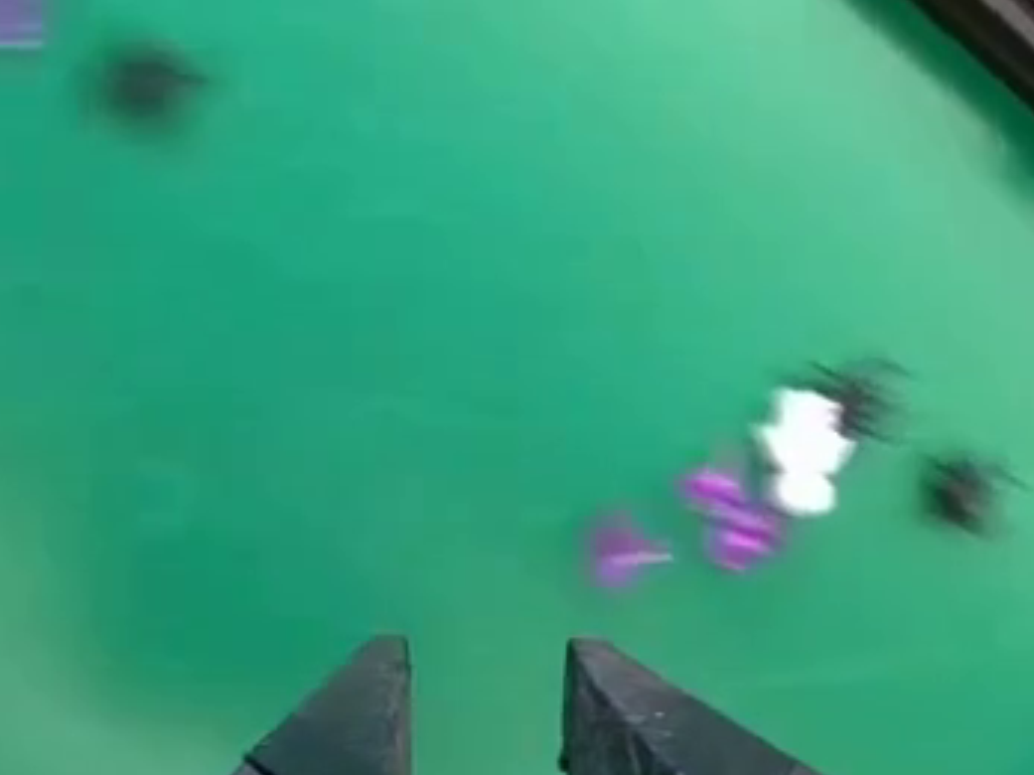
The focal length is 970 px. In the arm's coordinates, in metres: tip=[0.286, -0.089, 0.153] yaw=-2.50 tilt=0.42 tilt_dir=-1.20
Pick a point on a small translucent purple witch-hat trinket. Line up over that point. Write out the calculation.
Small translucent purple witch-hat trinket: at (624, 549)
Going straight down, the gripper lands at: (387, 624)
Error right in the picture: about 0.069 m
Error up in the picture: about 0.021 m
Picture right, in the arm's axes = (cos(yaw), sin(yaw)) = (cos(-2.50), sin(-2.50)) = (-0.801, -0.598)
Picture up, in the arm's axes = (-sin(yaw), cos(yaw)) = (0.598, -0.801)
Move = error right * picture right + error up * picture up = 0.069 * (-0.801, -0.598) + 0.021 * (0.598, -0.801) = (-0.043, -0.058) m
Target = tip + move = (0.286, -0.089) + (-0.043, -0.058) = (0.243, -0.147) m
Distance to move = sqrt((-0.043)^2 + (-0.058)^2) = 0.072 m
Lined up before the move (within 0.02 m)? 0.072 >= 0.02, so no
